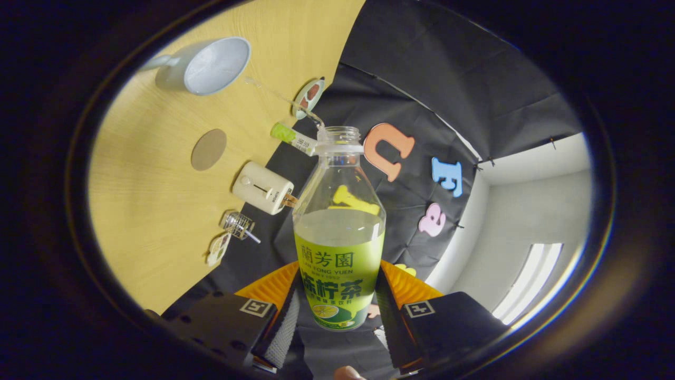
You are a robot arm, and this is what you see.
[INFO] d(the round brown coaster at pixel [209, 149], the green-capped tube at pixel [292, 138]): 28.7 cm
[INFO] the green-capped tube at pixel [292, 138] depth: 48.2 cm
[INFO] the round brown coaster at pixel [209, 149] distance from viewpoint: 23.0 cm
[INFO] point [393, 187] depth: 93.9 cm
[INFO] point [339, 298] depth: 9.9 cm
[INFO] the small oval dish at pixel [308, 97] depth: 53.1 cm
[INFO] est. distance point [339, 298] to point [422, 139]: 111.9 cm
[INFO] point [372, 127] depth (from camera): 84.0 cm
